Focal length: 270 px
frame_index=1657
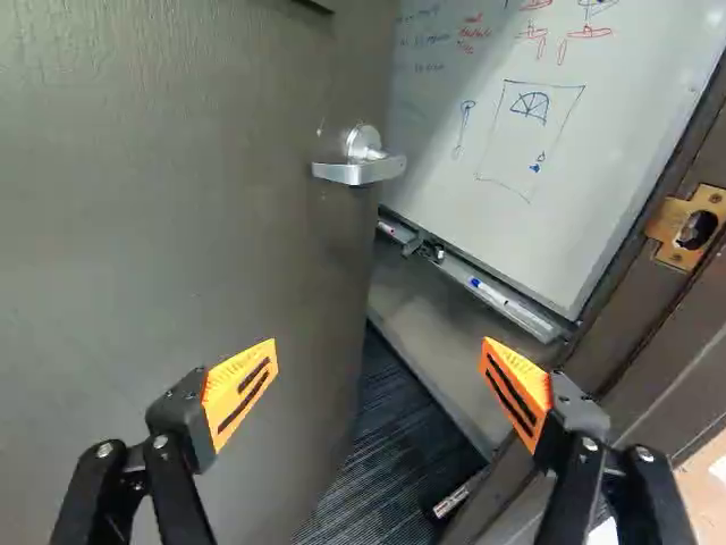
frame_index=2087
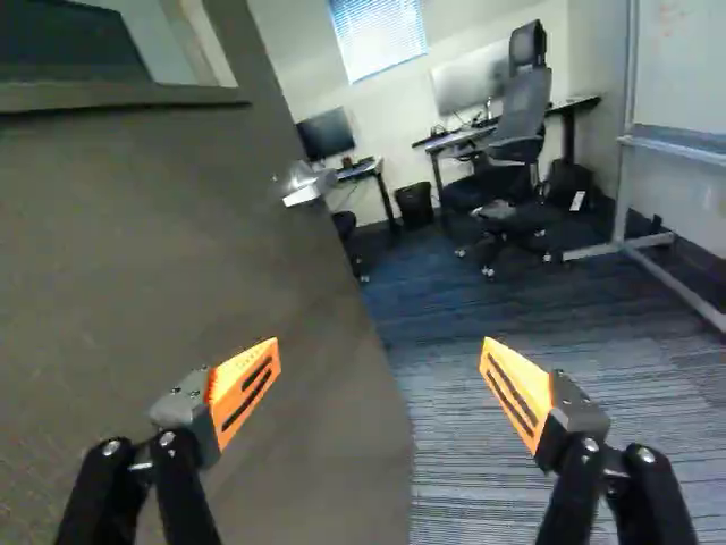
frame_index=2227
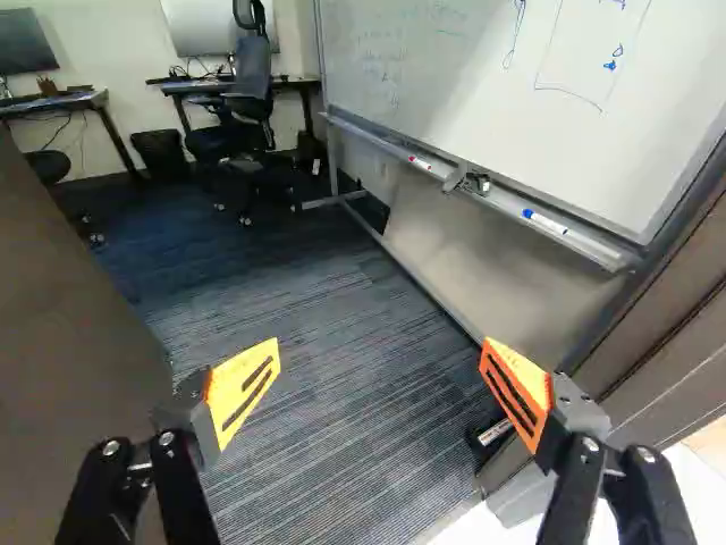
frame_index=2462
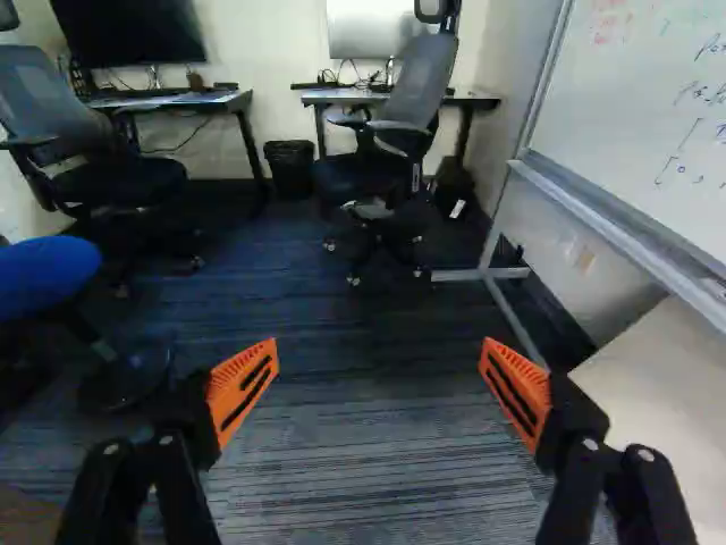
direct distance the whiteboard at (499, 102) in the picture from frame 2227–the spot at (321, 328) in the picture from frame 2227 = 1.061 meters
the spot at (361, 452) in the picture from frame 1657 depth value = 1.013 meters
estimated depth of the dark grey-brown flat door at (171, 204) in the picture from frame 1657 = 0.220 meters
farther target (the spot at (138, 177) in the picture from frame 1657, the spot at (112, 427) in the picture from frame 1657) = the spot at (112, 427) in the picture from frame 1657
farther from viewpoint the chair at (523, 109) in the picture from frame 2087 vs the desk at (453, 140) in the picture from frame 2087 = the desk
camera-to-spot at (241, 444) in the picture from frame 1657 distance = 0.410 meters
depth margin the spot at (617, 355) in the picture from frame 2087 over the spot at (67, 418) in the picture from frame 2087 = 0.866 meters
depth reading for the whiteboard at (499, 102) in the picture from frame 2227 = 0.721 meters
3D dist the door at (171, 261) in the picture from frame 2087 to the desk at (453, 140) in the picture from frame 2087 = 2.272 meters
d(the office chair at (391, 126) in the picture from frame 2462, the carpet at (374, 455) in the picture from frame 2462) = 1.099 meters
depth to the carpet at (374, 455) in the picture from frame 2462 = 0.869 meters
